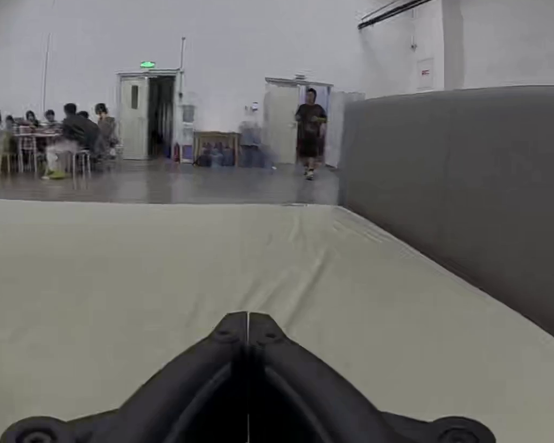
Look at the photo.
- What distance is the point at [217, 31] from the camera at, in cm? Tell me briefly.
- The point at [217, 31] sits about 614 centimeters away.
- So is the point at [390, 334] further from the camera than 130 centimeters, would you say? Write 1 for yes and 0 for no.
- 0
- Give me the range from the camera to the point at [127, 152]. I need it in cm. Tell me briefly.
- 651 centimeters from the camera.
